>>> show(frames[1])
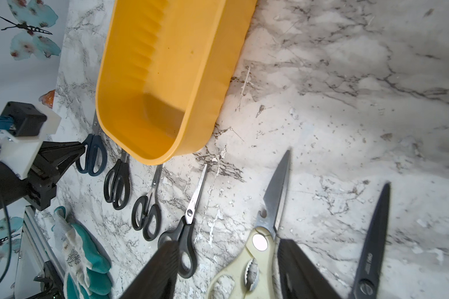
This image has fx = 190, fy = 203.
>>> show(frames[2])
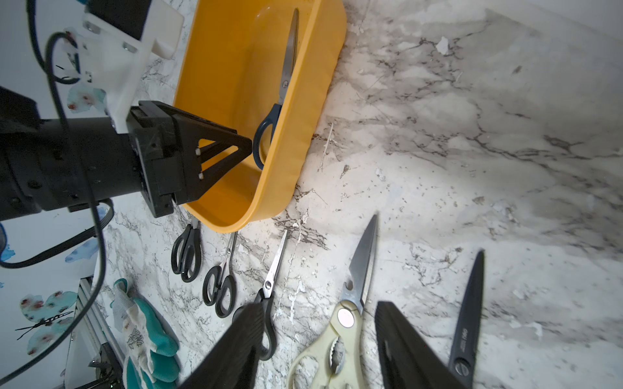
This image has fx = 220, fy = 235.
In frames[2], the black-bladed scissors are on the left.
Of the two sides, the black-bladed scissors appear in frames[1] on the right.
